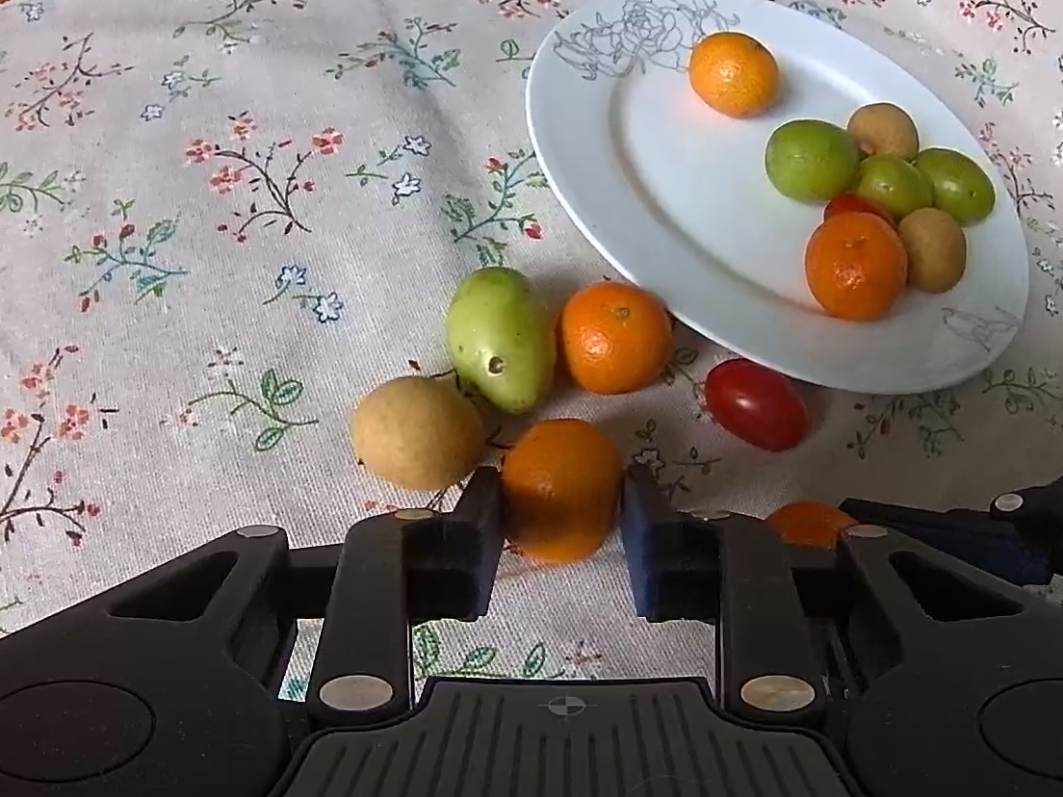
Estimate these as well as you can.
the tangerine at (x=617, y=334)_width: 2.8 cm.
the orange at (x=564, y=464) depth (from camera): 14.1 cm.
